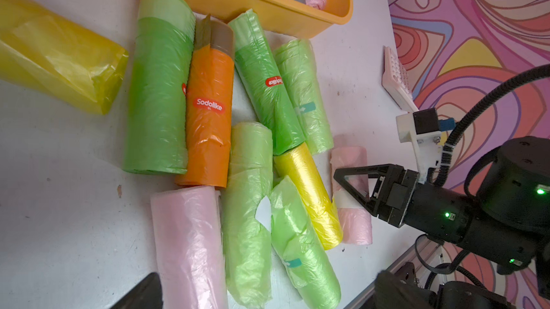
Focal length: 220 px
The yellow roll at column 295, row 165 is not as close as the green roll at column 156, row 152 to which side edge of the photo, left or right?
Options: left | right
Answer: left
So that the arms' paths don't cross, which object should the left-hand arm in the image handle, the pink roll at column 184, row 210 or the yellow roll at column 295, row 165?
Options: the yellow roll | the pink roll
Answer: the pink roll
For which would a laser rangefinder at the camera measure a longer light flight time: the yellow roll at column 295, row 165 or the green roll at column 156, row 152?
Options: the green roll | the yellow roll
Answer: the yellow roll
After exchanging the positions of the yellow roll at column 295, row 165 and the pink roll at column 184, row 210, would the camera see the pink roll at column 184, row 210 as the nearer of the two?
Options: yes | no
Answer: no
